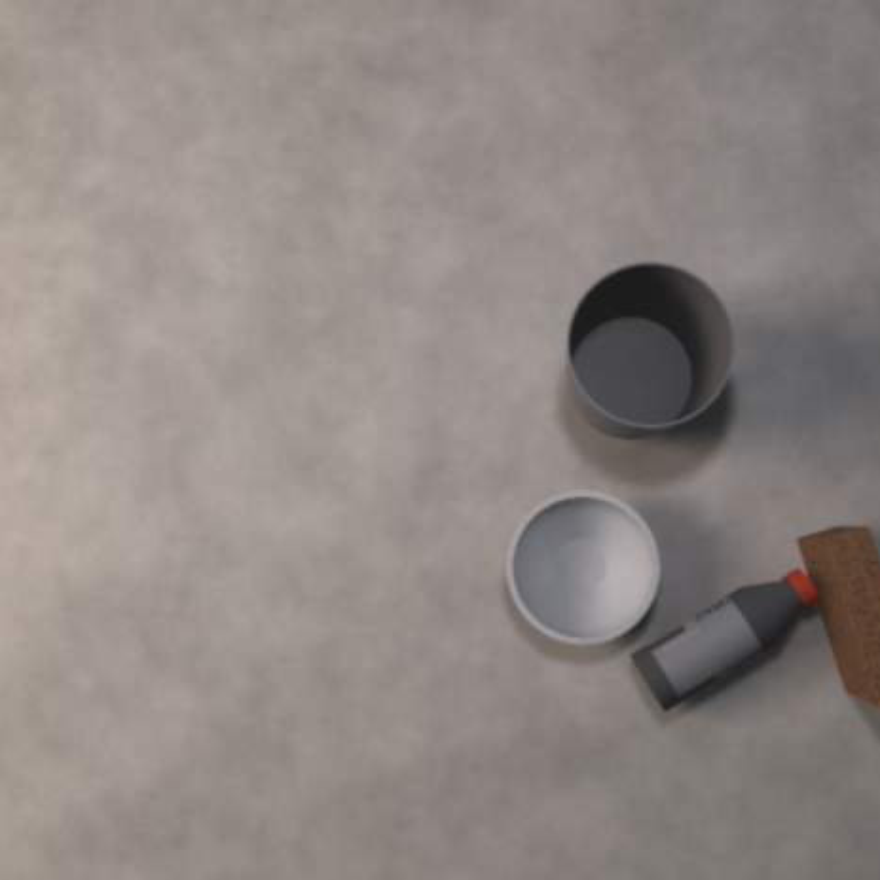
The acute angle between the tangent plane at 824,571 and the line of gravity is 0 deg.
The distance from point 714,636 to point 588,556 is 0.117 meters.
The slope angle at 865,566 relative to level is 0 deg.
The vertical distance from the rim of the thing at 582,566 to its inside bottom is 0.043 meters.
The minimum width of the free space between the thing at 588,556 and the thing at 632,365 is 0.047 meters.
